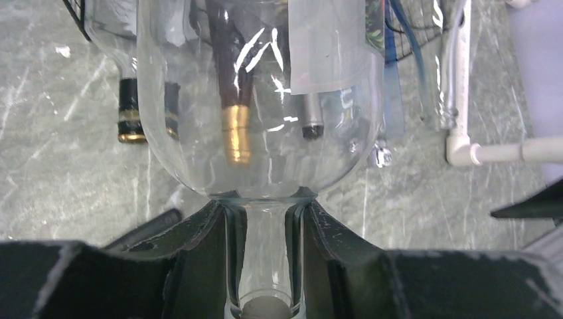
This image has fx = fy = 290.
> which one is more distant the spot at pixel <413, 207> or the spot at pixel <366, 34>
the spot at pixel <413, 207>
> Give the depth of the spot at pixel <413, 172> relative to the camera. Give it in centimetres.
~45.2 centimeters
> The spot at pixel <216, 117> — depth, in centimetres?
~10.3 centimeters
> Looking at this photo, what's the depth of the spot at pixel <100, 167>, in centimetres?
~28.6 centimeters
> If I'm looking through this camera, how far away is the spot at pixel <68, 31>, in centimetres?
~28.4 centimeters
